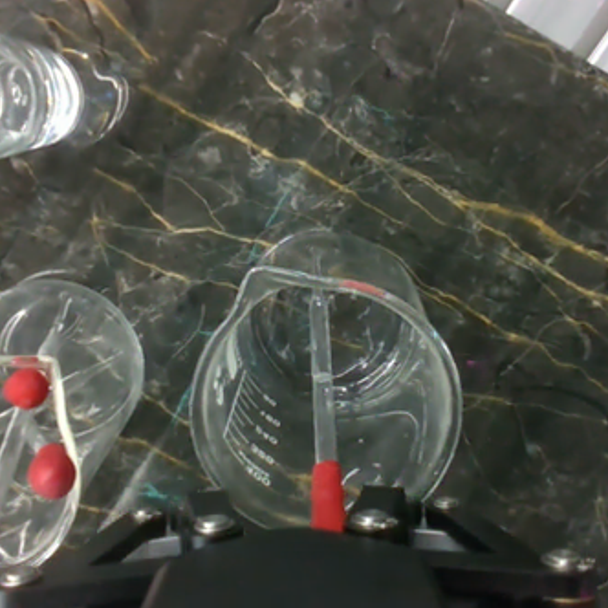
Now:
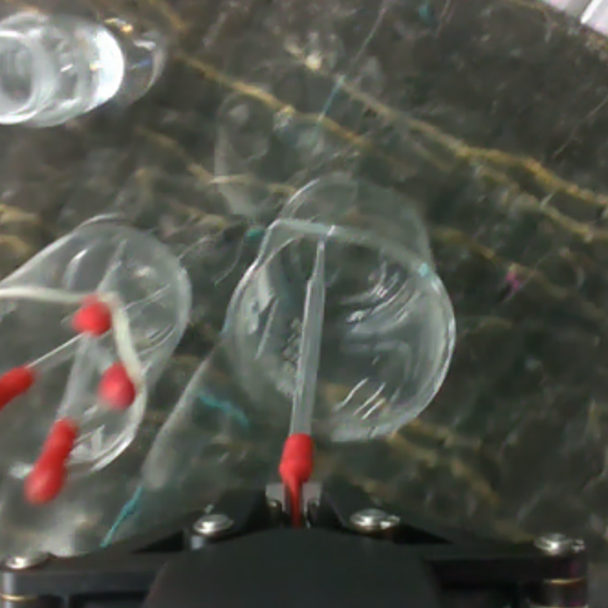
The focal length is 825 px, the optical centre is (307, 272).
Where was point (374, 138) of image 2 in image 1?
[361, 187]
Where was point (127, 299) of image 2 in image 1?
[70, 367]
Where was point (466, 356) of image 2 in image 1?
[460, 438]
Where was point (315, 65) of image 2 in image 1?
[299, 103]
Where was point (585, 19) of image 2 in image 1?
[593, 61]
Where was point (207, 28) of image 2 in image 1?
[180, 60]
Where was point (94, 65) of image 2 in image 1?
[48, 93]
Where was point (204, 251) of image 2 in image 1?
[162, 315]
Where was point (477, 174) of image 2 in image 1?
[473, 230]
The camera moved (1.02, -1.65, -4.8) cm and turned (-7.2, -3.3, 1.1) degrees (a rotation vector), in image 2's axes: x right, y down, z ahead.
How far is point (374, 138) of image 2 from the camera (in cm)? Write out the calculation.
Match in image 1: (361, 187)
Lens distortion: small
With the camera's turn undone = (361, 187) rotated by (7.2, 3.3, -1.1) degrees = (408, 78)
Parallax in y = 78 - 138 = -60 px
Pixels from centre = 78 - 272 = -194 px
Depth = (focal length × move down - pixels from centre × move ahead) / parallax = (825 × (-1.65) - (-194) × (-4.8)) / (-60) = (-1361.25 - 931.2) / (-60) = -2292.45 / (-60) = 38.2 cm
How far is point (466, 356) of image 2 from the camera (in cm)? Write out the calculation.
Match in image 1: (460, 438)
Lens distortion: small
With the camera's turn undone = (460, 438) rotated by (7.2, 3.3, -1.1) degrees = (509, 330)
Parallax in x = 509 - 466 = 43 px
Pixels from centre = 509 - 307 = 202 px
Depth = (focal length × move right - pixels from centre × move ahead) / parallax = (825 × 1.02 - 202 × (-4.8)) / 43 = (841.5 - (-969.6)) / 43 = 1811.1 / 43 = 42.1 cm
